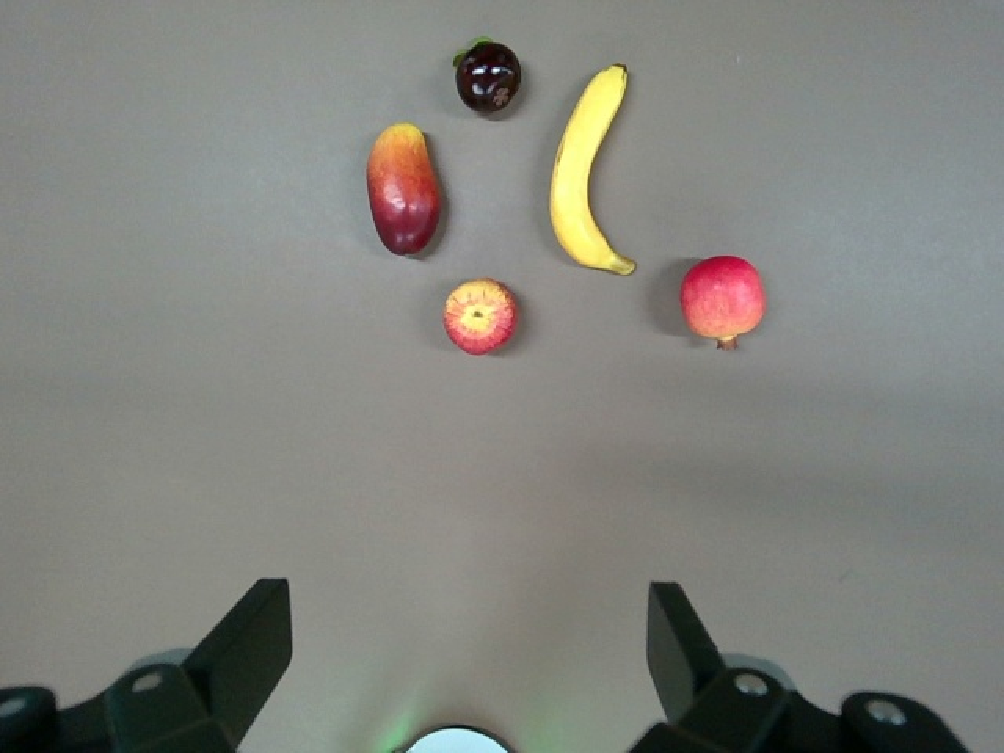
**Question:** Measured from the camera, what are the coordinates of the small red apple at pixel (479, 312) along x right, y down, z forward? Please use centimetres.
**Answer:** (-2.6, -6.5, 56.5)

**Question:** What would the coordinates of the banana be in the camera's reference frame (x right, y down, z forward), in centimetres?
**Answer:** (7.0, -13.9, 57.4)

